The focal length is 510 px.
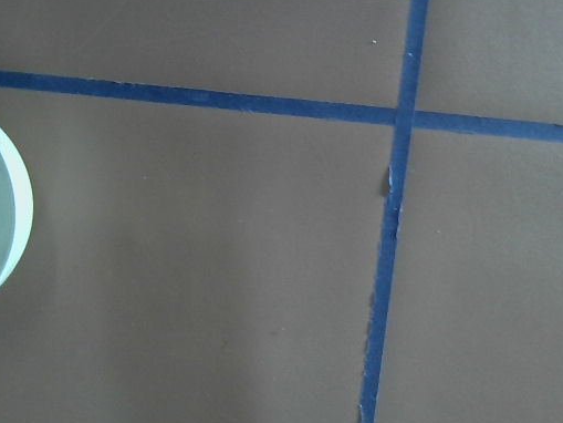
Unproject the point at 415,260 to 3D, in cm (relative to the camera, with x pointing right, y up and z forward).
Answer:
(8.0, -2.9, 31.2)

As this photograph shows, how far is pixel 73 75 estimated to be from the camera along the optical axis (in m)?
0.302

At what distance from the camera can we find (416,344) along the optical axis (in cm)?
31.9

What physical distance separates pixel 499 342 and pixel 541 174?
0.339ft

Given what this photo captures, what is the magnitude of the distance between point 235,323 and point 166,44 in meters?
0.175

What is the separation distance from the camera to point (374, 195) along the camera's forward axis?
307 millimetres

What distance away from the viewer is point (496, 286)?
313mm

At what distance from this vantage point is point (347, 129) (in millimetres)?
302

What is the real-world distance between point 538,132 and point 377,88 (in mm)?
95

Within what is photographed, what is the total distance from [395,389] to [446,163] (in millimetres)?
142

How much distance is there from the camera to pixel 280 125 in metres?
0.303

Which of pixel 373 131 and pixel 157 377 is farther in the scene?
pixel 157 377

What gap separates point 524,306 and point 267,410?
169 mm

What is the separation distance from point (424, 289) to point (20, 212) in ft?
0.786

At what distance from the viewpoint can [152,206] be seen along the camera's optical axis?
311 millimetres

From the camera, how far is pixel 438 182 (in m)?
0.306

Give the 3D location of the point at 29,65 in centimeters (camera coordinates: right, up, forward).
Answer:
(-15.4, 8.9, 30.2)

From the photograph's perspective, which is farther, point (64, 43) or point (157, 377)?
point (157, 377)

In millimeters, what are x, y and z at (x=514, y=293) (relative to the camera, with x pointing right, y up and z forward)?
(139, -49, 314)

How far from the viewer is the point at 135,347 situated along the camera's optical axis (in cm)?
32.3
